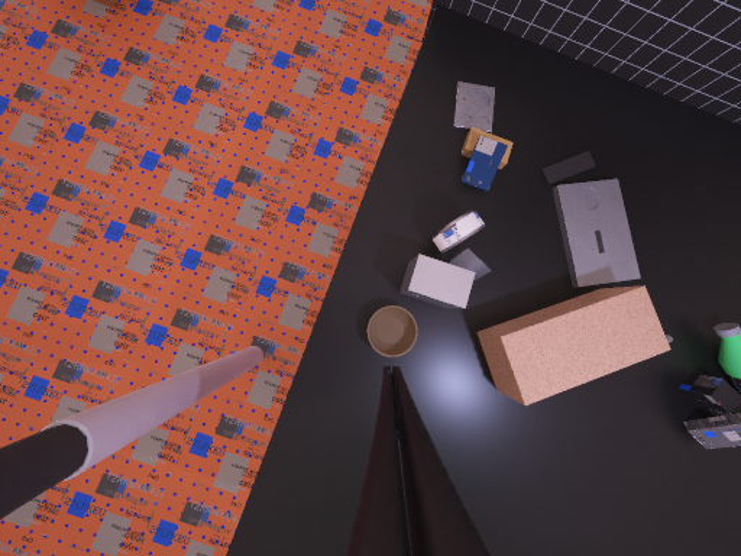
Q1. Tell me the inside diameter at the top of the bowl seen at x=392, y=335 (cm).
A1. ~8.0cm

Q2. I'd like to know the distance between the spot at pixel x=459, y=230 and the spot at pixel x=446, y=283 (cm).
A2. ~8.6cm

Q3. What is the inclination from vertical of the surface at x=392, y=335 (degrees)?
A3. ~88 degrees

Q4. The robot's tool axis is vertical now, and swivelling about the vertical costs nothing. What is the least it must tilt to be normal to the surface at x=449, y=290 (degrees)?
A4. ~0 degrees

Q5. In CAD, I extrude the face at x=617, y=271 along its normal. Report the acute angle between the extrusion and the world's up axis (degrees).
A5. ~0 degrees

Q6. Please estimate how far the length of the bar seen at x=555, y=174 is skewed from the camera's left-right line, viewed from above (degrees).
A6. ~23 degrees

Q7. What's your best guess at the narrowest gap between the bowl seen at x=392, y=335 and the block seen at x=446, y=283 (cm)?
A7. ~2.6cm

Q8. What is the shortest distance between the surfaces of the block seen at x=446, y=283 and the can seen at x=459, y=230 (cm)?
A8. ~2.7cm

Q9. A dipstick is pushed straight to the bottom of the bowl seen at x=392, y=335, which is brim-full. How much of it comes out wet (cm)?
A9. ~2.5cm

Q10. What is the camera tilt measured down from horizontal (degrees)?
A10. ~83 degrees

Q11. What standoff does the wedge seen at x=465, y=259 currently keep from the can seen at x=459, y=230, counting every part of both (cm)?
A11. ~1.5cm

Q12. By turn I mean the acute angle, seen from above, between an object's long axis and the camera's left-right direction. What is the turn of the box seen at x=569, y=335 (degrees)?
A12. ~18 degrees

